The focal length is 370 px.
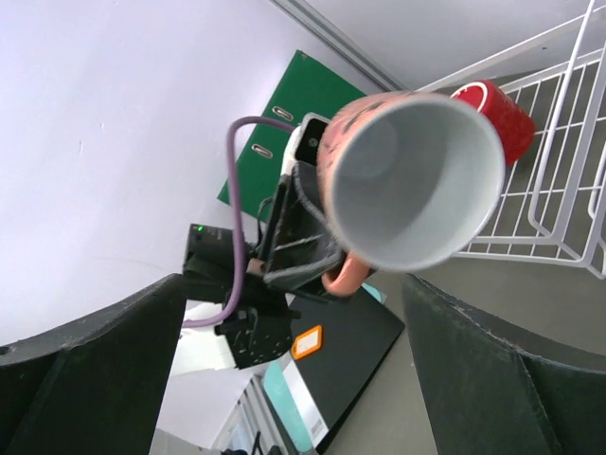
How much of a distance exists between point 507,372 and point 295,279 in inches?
6.89

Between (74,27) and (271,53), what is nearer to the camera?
(74,27)

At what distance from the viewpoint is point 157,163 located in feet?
2.293

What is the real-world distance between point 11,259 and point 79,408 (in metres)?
0.742

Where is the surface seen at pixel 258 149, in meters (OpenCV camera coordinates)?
(-0.083, -0.150, 0.685)

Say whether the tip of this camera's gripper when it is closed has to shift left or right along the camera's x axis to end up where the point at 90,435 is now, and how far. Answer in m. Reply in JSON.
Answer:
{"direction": "left", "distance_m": 0.043}

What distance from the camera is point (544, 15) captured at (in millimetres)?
460

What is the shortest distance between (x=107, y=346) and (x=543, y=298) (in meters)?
0.445

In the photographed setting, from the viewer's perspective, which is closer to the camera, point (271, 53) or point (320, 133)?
point (320, 133)

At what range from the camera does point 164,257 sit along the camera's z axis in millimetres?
741

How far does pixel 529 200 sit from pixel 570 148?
76mm

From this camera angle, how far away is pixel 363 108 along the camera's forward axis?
16.5cm

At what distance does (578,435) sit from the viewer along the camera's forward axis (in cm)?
5.9

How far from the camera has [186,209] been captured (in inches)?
28.95

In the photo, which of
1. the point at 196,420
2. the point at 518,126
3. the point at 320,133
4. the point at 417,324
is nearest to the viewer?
the point at 417,324

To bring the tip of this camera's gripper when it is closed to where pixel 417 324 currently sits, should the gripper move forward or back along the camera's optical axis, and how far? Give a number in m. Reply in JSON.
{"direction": "back", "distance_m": 0.019}

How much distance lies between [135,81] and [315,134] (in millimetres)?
493

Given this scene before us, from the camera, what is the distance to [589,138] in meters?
0.343

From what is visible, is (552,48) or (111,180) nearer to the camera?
(552,48)

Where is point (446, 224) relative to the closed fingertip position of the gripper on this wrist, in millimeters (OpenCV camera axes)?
(71, -23, 24)

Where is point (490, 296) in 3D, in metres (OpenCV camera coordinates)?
(0.232, 0.081, 0.456)

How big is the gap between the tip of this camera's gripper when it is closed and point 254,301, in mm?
227

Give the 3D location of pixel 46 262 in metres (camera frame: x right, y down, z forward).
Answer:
(-0.467, 0.057, 0.669)

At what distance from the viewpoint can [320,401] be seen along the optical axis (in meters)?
0.613

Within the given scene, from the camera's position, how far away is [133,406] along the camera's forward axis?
10.0 cm

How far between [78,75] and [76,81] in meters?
0.010

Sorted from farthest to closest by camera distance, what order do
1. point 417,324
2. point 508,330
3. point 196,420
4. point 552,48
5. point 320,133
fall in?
point 196,420 → point 552,48 → point 320,133 → point 417,324 → point 508,330
